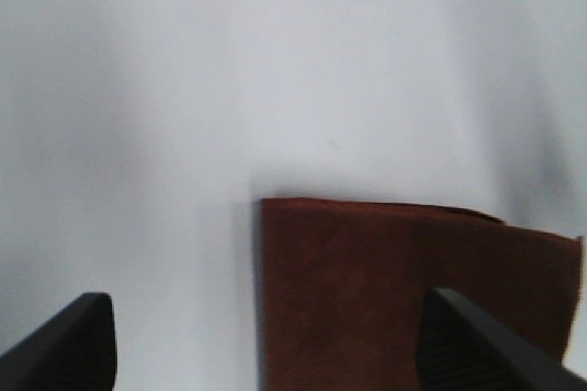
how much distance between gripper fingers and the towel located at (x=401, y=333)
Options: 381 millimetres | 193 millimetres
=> 193 millimetres
